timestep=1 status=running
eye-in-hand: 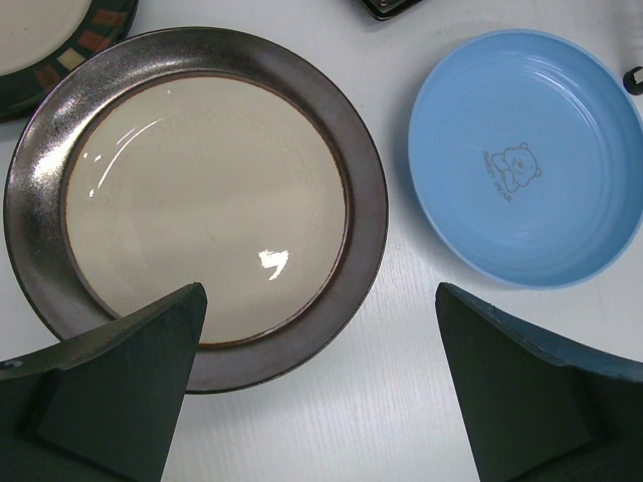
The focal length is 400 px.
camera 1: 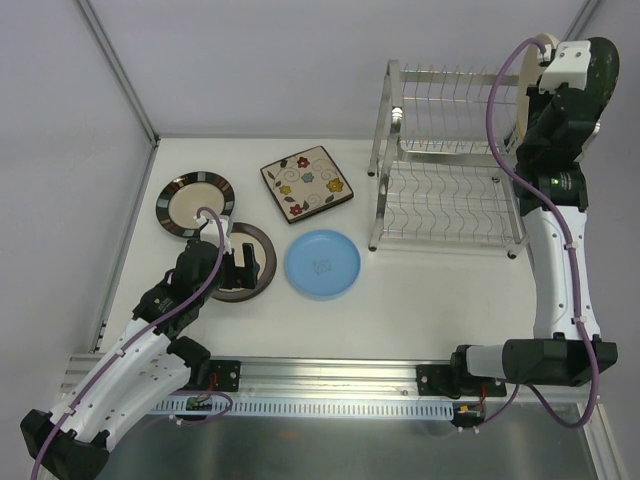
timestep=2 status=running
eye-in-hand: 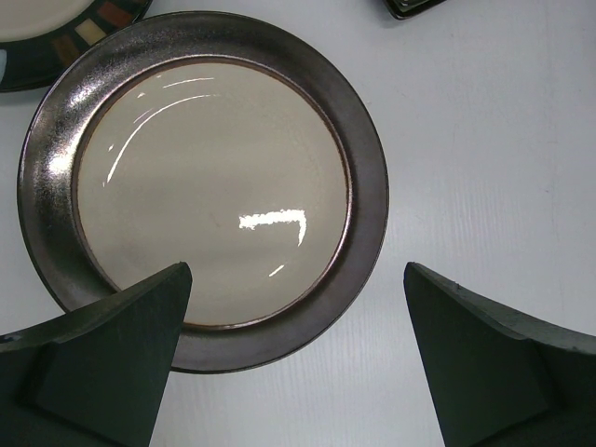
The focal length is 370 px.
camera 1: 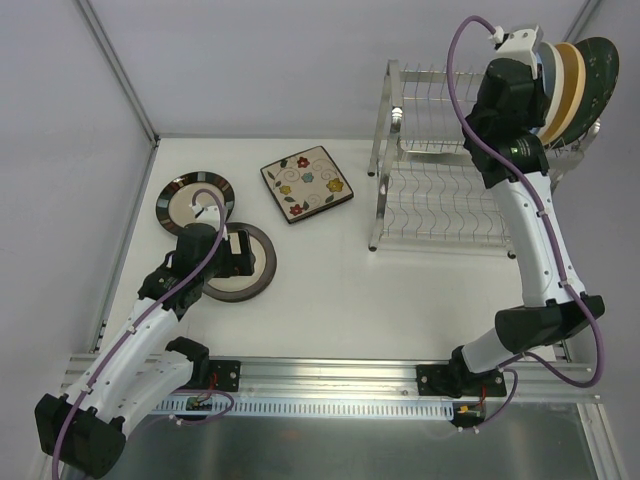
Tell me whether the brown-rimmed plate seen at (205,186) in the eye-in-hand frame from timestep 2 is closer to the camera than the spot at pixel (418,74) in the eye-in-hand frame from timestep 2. Yep
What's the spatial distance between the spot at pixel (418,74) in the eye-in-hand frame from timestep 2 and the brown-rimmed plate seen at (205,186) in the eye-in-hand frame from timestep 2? Approximately 19.1 cm
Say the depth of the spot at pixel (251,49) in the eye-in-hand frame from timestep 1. Approximately 25.1 cm
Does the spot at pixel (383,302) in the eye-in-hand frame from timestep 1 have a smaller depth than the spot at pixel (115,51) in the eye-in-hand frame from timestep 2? Nope
